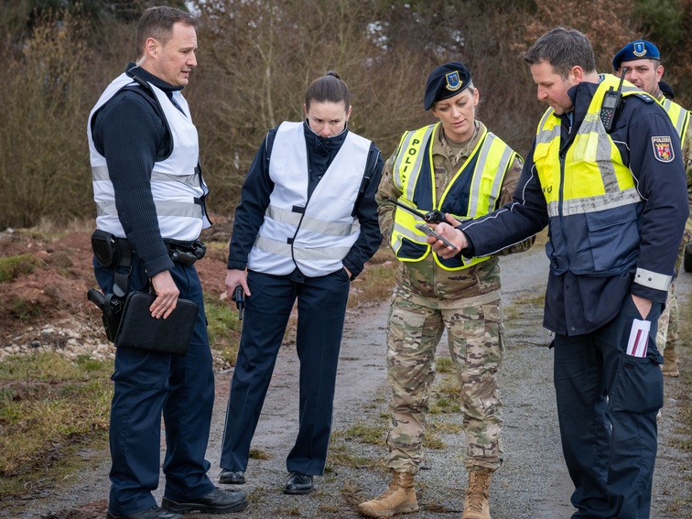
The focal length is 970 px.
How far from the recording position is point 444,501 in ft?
15.7

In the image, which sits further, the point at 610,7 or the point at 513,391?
the point at 610,7

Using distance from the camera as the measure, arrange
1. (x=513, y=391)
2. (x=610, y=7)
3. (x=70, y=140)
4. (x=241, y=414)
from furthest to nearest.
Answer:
(x=610, y=7) > (x=70, y=140) > (x=513, y=391) > (x=241, y=414)

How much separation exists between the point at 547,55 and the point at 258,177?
65.4 inches

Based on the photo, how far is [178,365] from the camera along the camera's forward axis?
4.59m

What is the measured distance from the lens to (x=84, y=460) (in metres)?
5.39

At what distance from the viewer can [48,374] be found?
7195 millimetres

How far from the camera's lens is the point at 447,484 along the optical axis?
5.02m

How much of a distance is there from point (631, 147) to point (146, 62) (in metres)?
2.14

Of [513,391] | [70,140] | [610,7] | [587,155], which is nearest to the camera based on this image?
[587,155]

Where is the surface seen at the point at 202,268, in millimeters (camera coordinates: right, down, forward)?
(-1736, 112, 11837)

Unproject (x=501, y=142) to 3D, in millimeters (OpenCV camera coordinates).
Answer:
(747, -564, 4661)

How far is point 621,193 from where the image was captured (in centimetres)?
400

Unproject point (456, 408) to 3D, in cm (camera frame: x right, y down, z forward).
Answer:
(76, 103, 667)

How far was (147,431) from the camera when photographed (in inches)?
170

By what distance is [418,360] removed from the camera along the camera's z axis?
4561mm

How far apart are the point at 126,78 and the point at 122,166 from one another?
1.43ft

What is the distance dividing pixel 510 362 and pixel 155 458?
173 inches

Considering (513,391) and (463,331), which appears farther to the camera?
(513,391)

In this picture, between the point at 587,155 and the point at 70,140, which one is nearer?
the point at 587,155

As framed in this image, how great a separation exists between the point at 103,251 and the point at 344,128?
1437 millimetres

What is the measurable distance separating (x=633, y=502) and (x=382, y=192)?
1.85 m

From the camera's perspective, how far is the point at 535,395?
7078 millimetres
